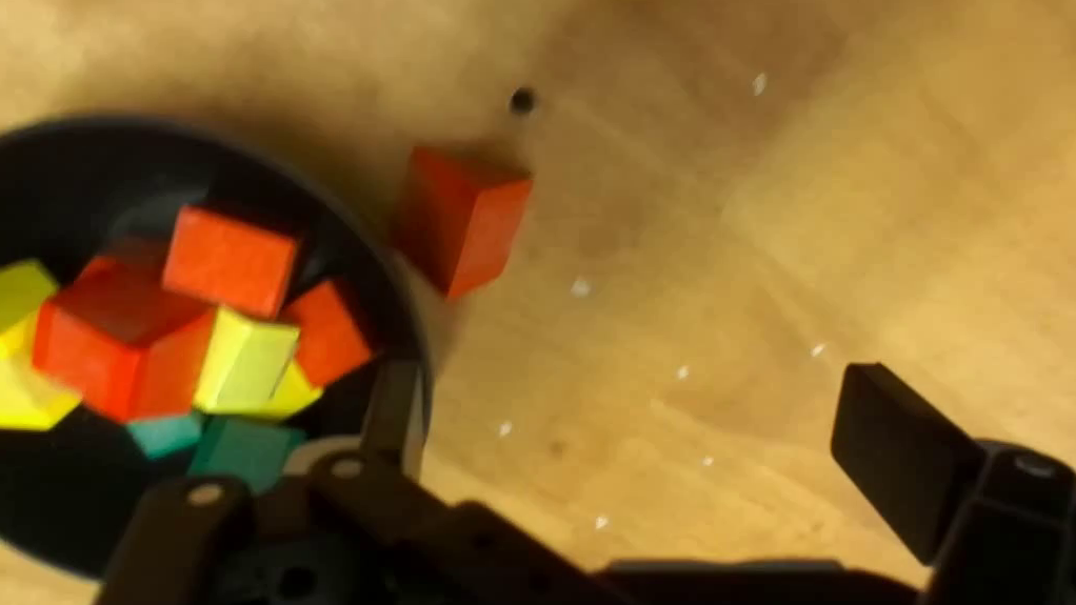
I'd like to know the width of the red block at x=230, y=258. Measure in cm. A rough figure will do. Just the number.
4
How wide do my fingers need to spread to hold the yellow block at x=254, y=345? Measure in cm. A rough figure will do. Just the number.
3
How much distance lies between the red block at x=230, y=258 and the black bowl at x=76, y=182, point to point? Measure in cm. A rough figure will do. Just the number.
6
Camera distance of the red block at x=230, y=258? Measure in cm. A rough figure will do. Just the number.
25
